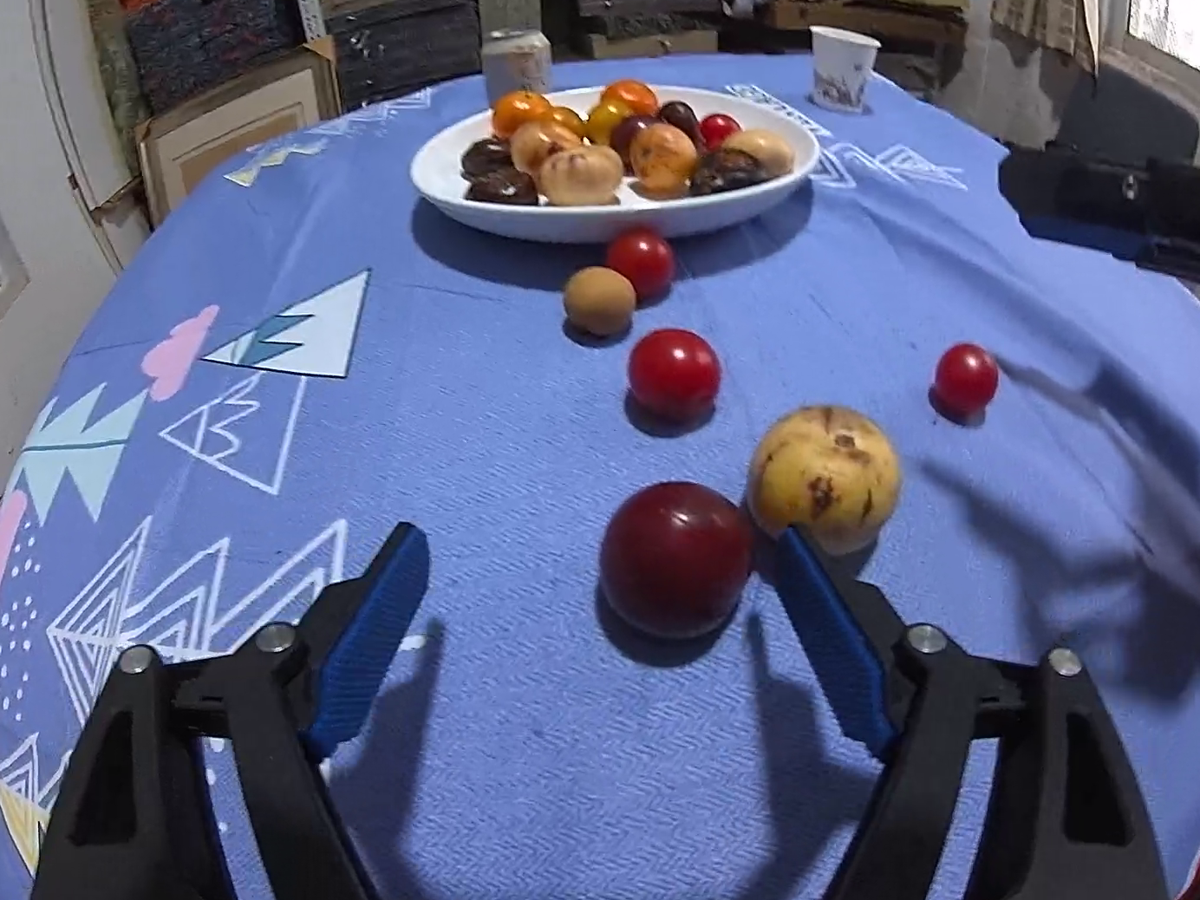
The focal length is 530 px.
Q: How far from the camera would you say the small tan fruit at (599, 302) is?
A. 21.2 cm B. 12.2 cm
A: A.
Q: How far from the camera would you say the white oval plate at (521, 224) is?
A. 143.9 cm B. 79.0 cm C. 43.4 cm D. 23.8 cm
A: D.
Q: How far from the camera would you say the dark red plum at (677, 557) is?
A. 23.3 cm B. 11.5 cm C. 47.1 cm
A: B.
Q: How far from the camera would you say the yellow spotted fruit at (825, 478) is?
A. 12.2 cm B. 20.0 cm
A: A.
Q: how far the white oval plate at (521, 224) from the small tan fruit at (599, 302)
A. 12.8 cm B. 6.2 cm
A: B.
